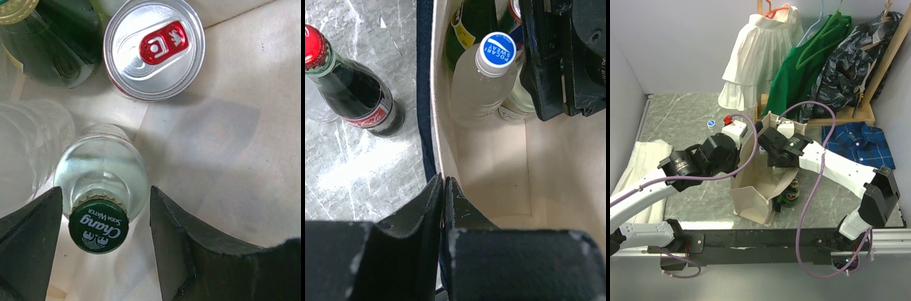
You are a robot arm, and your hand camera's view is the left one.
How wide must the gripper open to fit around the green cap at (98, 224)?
2.7 centimeters
